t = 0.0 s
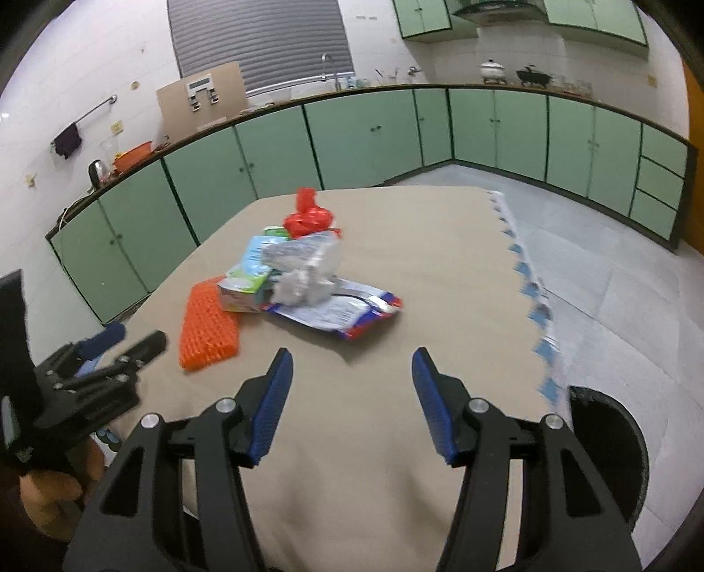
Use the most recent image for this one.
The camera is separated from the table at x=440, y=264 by 11.3 inches.
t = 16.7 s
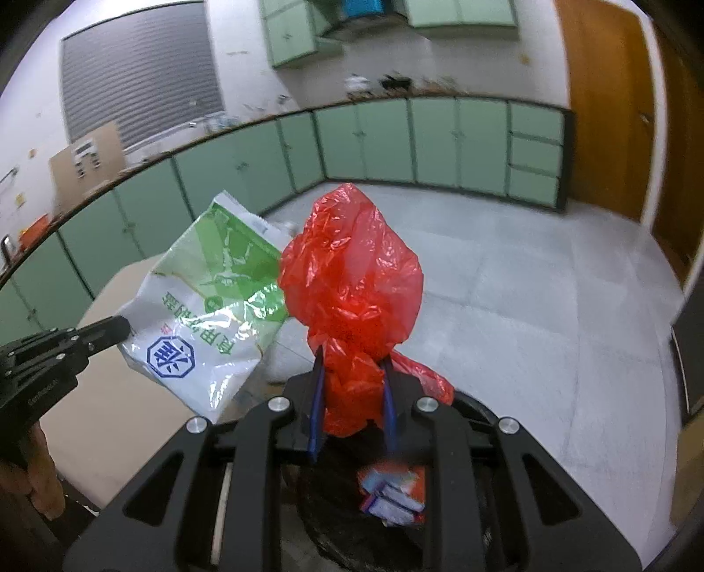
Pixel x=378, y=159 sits 78.5 inches from the camera.
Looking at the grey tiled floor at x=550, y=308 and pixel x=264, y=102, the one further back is pixel x=264, y=102.
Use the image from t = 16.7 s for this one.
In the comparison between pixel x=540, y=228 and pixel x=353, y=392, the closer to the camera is pixel x=353, y=392.
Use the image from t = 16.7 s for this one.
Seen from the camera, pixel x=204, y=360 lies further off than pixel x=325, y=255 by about 2.1 inches.
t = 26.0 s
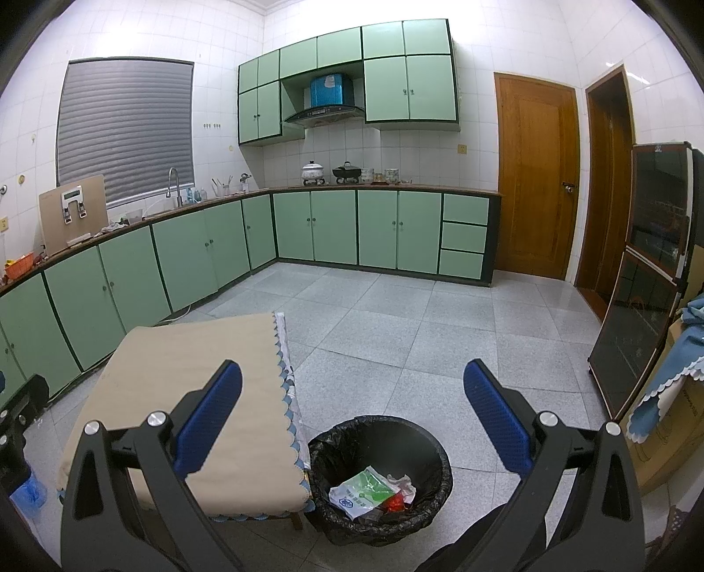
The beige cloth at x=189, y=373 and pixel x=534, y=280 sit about 105.2 inches from each other.
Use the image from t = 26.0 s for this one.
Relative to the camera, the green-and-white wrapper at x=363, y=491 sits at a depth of 21.9 inches.
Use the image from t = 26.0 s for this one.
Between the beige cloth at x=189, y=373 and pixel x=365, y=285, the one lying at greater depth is pixel x=365, y=285.
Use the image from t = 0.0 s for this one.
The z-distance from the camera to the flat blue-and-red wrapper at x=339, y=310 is 9.3 inches.
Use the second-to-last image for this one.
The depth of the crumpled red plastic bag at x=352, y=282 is 4.2 inches.
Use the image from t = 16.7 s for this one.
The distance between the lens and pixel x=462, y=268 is 44.5 inches.
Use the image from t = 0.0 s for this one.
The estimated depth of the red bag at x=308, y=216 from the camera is 13.9 inches.
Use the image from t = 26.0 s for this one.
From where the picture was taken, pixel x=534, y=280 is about 84.7 inches away.
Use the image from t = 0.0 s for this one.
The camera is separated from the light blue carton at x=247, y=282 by 10.5 inches.
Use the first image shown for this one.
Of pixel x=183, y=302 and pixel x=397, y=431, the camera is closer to pixel x=397, y=431.
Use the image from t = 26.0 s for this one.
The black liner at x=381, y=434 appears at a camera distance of 25.3 inches.
